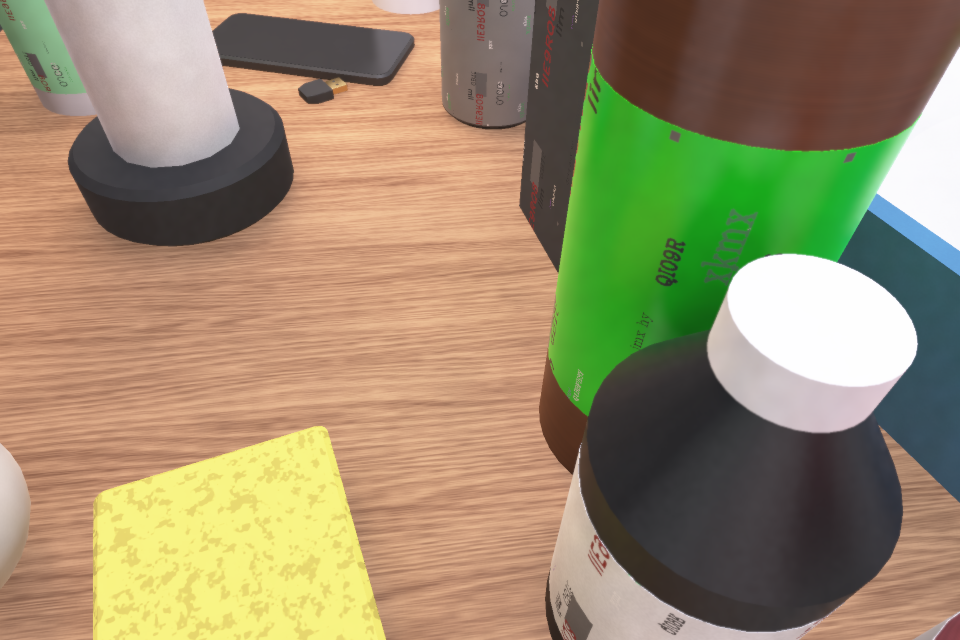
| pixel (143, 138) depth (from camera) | 30.5 cm |
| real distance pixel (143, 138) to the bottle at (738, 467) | 30.1 cm |
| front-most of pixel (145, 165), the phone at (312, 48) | pixel (145, 165) |
